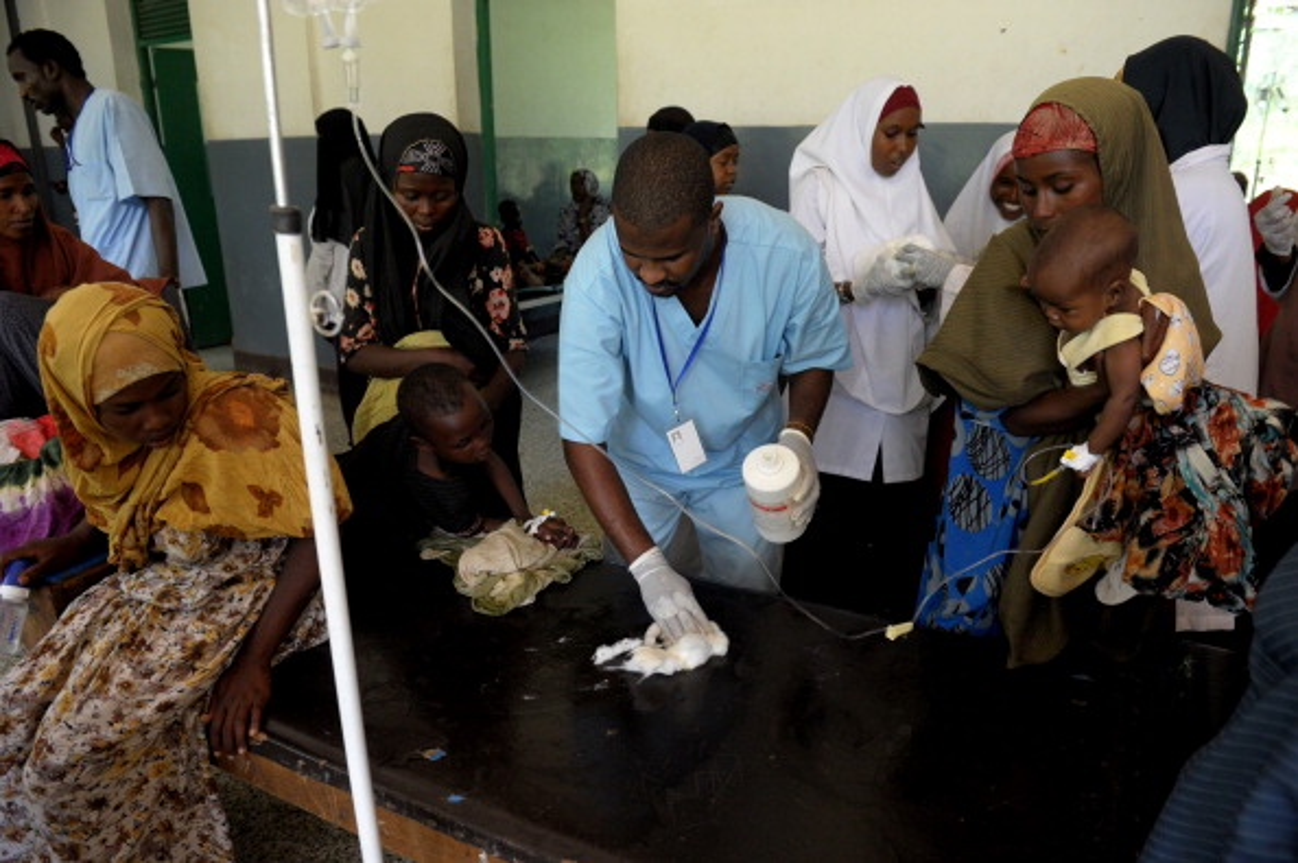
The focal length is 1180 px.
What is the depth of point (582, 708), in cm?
171.7
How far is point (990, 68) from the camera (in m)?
3.328
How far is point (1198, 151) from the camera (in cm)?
226.4
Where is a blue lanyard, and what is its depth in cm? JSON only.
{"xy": [693, 350], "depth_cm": 198.8}
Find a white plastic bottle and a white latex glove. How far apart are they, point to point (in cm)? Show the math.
White plastic bottle: pixel (772, 490), depth: about 174.6 cm
White latex glove: pixel (807, 475), depth: about 184.2 cm
Gap across the image: about 6.8 cm
Depth gap = 184.2 - 174.6 = 9.6 cm
Total distance = sqrt(gap across the image^2 + depth gap^2) = sqrt(6.8^2 + 9.6^2) = 11.8 cm
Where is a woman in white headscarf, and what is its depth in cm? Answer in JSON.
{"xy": [886, 348], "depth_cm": 275.9}
